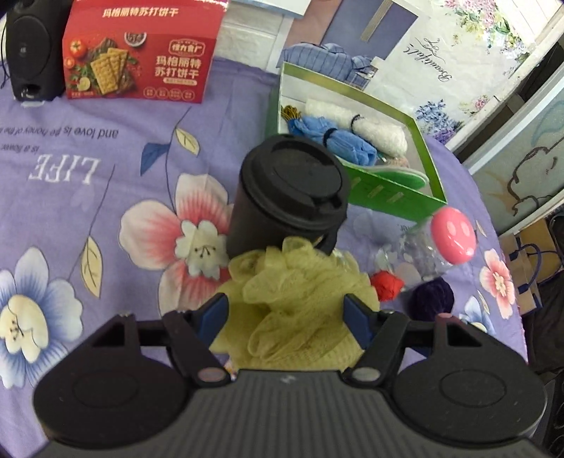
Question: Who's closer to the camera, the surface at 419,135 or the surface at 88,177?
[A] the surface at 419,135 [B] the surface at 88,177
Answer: B

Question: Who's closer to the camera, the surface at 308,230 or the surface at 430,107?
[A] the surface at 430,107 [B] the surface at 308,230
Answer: B

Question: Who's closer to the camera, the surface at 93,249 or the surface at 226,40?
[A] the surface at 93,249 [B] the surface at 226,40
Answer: A

